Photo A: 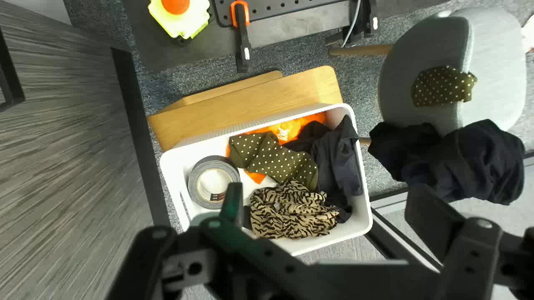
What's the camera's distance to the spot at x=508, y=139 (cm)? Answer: The spot at x=508, y=139 sits about 63.3 centimeters away.
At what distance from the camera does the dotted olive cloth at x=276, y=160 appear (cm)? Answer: 68.4 centimeters.
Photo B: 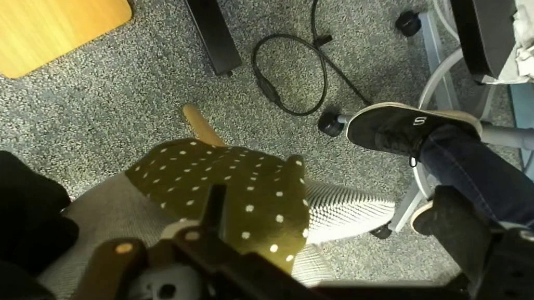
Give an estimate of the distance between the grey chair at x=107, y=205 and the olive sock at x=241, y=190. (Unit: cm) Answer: Roughly 11.6 centimeters.
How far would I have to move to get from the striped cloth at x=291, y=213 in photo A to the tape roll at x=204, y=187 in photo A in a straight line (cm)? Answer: I get 21.8 centimeters.
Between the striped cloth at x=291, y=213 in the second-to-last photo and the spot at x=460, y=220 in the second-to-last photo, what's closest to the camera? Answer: The spot at x=460, y=220 in the second-to-last photo is closer to the camera.
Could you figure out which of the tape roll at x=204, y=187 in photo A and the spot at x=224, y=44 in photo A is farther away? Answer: The tape roll at x=204, y=187 in photo A is the more distant one.
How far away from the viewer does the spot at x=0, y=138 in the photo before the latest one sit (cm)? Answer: Approximately 46.4 centimeters.
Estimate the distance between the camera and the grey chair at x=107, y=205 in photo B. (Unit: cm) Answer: 26.2 centimeters.
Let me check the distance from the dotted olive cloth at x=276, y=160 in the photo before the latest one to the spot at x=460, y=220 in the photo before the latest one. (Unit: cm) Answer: 56.4 centimeters or so.
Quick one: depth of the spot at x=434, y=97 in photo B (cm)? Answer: It's about 113.8 centimeters away.
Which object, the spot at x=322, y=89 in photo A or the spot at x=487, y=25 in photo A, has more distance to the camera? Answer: The spot at x=487, y=25 in photo A is the farther one.
